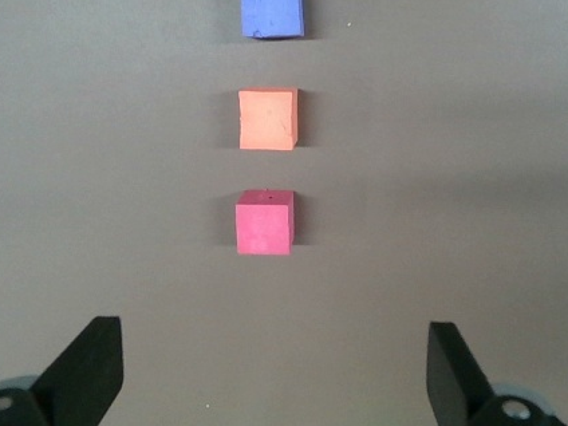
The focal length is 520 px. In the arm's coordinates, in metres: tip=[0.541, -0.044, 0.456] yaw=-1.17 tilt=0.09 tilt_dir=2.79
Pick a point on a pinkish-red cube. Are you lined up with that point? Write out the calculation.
Pinkish-red cube: at (264, 223)
Where the gripper would land: (323, 147)
Error right in the image ≈ -0.065 m
Error up in the image ≈ -0.078 m
Image right, in the arm's axes = (cos(yaw), sin(yaw)) = (cos(-1.17), sin(-1.17)) = (0.390, -0.921)
Image up, in the arm's axes = (-sin(yaw), cos(yaw)) = (0.921, 0.390)
Move = error right × image right + error up × image up = -0.065 × (0.390, -0.921) + (-0.078) × (0.921, 0.390) = (-0.097, 0.029) m
Goal = tip + move = (0.541, -0.044) + (-0.097, 0.029) = (0.444, -0.015) m
Distance to move = √((-0.097)² + 0.029²) = 0.101 m
Lined up (within 0.02 m)? 0.101 ≥ 0.02, so no
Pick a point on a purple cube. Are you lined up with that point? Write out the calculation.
Purple cube: at (272, 7)
Where the gripper would land: (323, 147)
Error right in the image ≈ -0.048 m
Error up in the image ≈ 0.155 m
Image right, in the arm's axes = (cos(yaw), sin(yaw)) = (cos(-1.17), sin(-1.17)) = (0.390, -0.921)
Image up, in the arm's axes = (-sin(yaw), cos(yaw)) = (0.921, 0.390)
Move = error right × image right + error up × image up = -0.048 × (0.390, -0.921) + 0.155 × (0.921, 0.390) = (0.124, 0.105) m
Goal = tip + move = (0.541, -0.044) + (0.124, 0.105) = (0.665, 0.061) m
Distance to move = √(0.124² + 0.105²) = 0.162 m
Lined up (within 0.02 m)? 0.162 ≥ 0.02, so no
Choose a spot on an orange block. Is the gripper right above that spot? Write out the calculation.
Orange block: at (269, 118)
Where the gripper would land: (323, 147)
Error right in the image ≈ -0.055 m
Error up in the image ≈ 0.040 m
Image right, in the arm's axes = (cos(yaw), sin(yaw)) = (cos(-1.17), sin(-1.17)) = (0.390, -0.921)
Image up, in the arm's axes = (-sin(yaw), cos(yaw)) = (0.921, 0.390)
Move = error right × image right + error up × image up = -0.055 × (0.390, -0.921) + 0.040 × (0.921, 0.390) = (0.015, 0.066) m
Goal = tip + move = (0.541, -0.044) + (0.015, 0.066) = (0.556, 0.022) m
Distance to move = √(0.015² + 0.066²) = 0.068 m
Lined up (within 0.02 m)? 0.068 ≥ 0.02, so no
